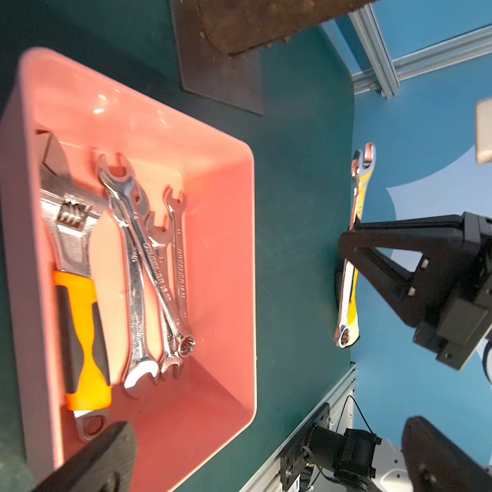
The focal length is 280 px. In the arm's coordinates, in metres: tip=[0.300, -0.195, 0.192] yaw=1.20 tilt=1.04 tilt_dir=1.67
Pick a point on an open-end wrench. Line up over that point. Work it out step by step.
Open-end wrench: pixel (142, 364)
Where the gripper would land: (67, 325)
Error right in the image ~ 0.058 m
Error up in the image ~ -0.049 m
Image right, in the arm's axes = (cos(yaw), sin(yaw)) = (cos(1.20), sin(1.20)) = (0.362, 0.932)
Image up, in the arm's axes = (-sin(yaw), cos(yaw)) = (-0.932, 0.362)
Move = error right * image right + error up * image up = 0.058 * (0.362, 0.932) + (-0.049) * (-0.932, 0.362) = (0.067, 0.036) m
Goal = tip + move = (0.300, -0.195) + (0.067, 0.036) = (0.367, -0.159) m
Length of the move = sqrt(0.067**2 + 0.036**2) = 0.076 m
Already lined up (within 0.02 m)? 0.076 >= 0.02, so no
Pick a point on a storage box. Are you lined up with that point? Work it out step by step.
Storage box: pixel (189, 414)
Where the gripper would land: (67, 325)
Error right in the image ~ 0.083 m
Error up in the image ~ -0.094 m
Image right, in the arm's axes = (cos(yaw), sin(yaw)) = (cos(1.20), sin(1.20)) = (0.362, 0.932)
Image up, in the arm's axes = (-sin(yaw), cos(yaw)) = (-0.932, 0.362)
Move = error right * image right + error up * image up = 0.083 * (0.362, 0.932) + (-0.094) * (-0.932, 0.362) = (0.118, 0.043) m
Goal = tip + move = (0.300, -0.195) + (0.118, 0.043) = (0.418, -0.152) m
Length of the move = sqrt(0.118**2 + 0.043**2) = 0.126 m
Lined up (within 0.02 m)? 0.126 >= 0.02, so no
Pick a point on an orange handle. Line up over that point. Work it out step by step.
Orange handle: pixel (85, 361)
Where the gripper would land: (67, 325)
Error right in the image ~ 0.009 m
Error up in the image ~ -0.026 m
Image right, in the arm's axes = (cos(yaw), sin(yaw)) = (cos(1.20), sin(1.20)) = (0.362, 0.932)
Image up, in the arm's axes = (-sin(yaw), cos(yaw)) = (-0.932, 0.362)
Move = error right * image right + error up * image up = 0.009 * (0.362, 0.932) + (-0.026) * (-0.932, 0.362) = (0.027, -0.001) m
Goal = tip + move = (0.300, -0.195) + (0.027, -0.001) = (0.327, -0.196) m
Length of the move = sqrt(0.027**2 + (-0.001)**2) = 0.027 m
Already lined up (within 0.02 m)? 0.027 >= 0.02, so no
